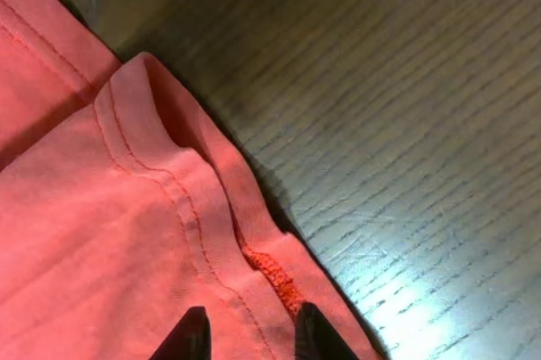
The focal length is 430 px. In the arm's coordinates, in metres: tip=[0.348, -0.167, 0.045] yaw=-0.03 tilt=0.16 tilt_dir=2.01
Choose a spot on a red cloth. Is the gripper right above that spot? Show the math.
Red cloth: at (48, 211)
Spot straight below the gripper: (261, 240)
Error right in the image ≈ -0.072 m
Error up in the image ≈ 0.009 m
Image right, in the arm's axes = (cos(yaw), sin(yaw)) = (cos(-0.03), sin(-0.03)) = (1.000, -0.030)
Image up, in the arm's axes = (-sin(yaw), cos(yaw)) = (0.030, 1.000)
Move = error right · image right + error up · image up = -0.072 · (1.000, -0.030) + 0.009 · (0.030, 1.000) = (-0.072, 0.011) m
Goal = tip + move = (0.348, -0.167) + (-0.072, 0.011) = (0.276, -0.156) m
Distance to move = √((-0.072)² + 0.011²) = 0.073 m
Lined up (within 0.02 m)? 0.073 ≥ 0.02, so no
